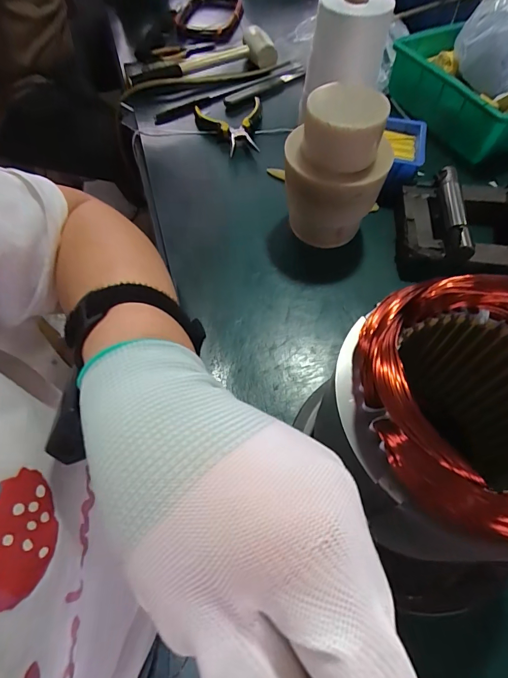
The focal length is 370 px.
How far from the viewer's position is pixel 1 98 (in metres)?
0.902

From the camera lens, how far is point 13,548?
19.5 centimetres

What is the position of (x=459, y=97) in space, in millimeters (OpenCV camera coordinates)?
(293, -344, 530)

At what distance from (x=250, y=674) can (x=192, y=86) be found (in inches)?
30.33

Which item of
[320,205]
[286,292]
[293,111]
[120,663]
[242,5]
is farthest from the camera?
[242,5]

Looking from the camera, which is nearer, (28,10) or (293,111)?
(293,111)

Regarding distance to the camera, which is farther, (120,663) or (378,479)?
(120,663)

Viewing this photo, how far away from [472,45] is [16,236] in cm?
63.2

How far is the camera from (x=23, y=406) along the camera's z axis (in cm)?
22.6

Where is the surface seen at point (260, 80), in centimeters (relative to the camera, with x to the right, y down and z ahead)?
(1.1, -45.0, 64.7)

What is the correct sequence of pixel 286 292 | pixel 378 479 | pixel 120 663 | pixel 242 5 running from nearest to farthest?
pixel 378 479 < pixel 120 663 < pixel 286 292 < pixel 242 5

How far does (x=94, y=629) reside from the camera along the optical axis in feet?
0.873

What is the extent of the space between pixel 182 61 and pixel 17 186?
0.592 metres

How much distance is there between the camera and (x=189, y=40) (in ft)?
2.597

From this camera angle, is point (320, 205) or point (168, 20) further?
point (168, 20)

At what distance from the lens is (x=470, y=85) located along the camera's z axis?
538 mm

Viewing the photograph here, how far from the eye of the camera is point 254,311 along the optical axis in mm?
428

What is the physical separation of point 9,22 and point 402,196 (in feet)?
3.114

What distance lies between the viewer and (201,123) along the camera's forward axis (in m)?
0.602

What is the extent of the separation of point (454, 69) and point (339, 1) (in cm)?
21.5

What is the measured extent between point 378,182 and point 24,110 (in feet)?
3.165

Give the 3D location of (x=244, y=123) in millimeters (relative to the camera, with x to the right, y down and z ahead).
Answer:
(-15, -330, 571)

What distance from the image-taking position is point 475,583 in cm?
27.4
